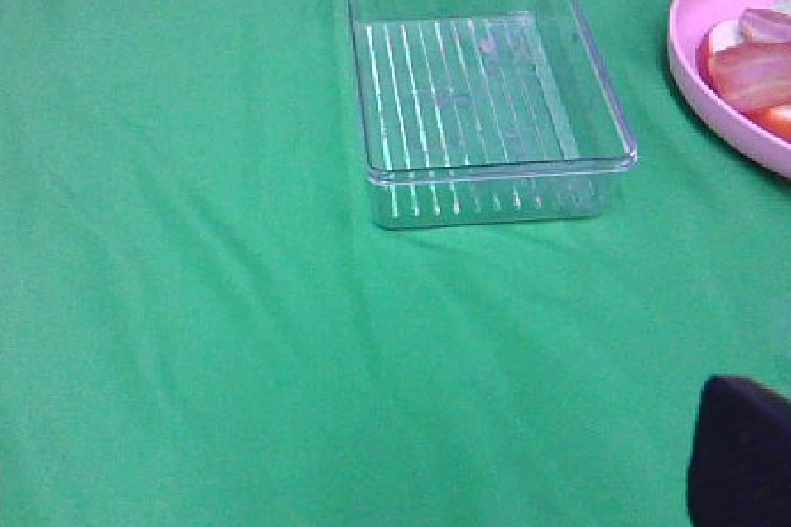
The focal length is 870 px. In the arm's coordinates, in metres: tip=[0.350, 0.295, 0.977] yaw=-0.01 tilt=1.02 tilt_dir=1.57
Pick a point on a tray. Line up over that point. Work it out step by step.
Tray: pixel (486, 190)
Where the gripper would land: below the picture
Gap right in the picture ≈ 0.079 m
Gap up in the picture ≈ 0.242 m
Picture right, in the arm's axes = (cos(yaw), sin(yaw)) = (cos(-0.01), sin(-0.01)) = (1.000, -0.010)
Picture up, in the arm's axes = (-sin(yaw), cos(yaw)) = (0.010, 1.000)
Move = gap right · picture right + gap up · picture up = 0.079 · (1.000, -0.010) + 0.242 · (0.010, 1.000) = (0.081, 0.241) m
Goal = tip + move = (0.350, 0.295) + (0.081, 0.241) = (0.431, 0.536) m
Length of the move = √(0.081² + 0.241²) = 0.254 m
Lined up already (within 0.02 m)? 0.254 ≥ 0.02, so no
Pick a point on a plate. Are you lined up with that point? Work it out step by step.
Plate: pixel (692, 77)
Where the gripper would land: below the picture
Gap right in the picture ≈ 0.199 m
Gap up in the picture ≈ 0.313 m
Picture right, in the arm's axes = (cos(yaw), sin(yaw)) = (cos(-0.01), sin(-0.01)) = (1.000, -0.010)
Picture up, in the arm's axes = (-sin(yaw), cos(yaw)) = (0.010, 1.000)
Move = gap right · picture right + gap up · picture up = 0.199 · (1.000, -0.010) + 0.313 · (0.010, 1.000) = (0.202, 0.311) m
Goal = tip + move = (0.350, 0.295) + (0.202, 0.311) = (0.552, 0.606) m
Length of the move = √(0.202² + 0.311²) = 0.371 m
Lined up (within 0.02 m)? 0.371 ≥ 0.02, so no
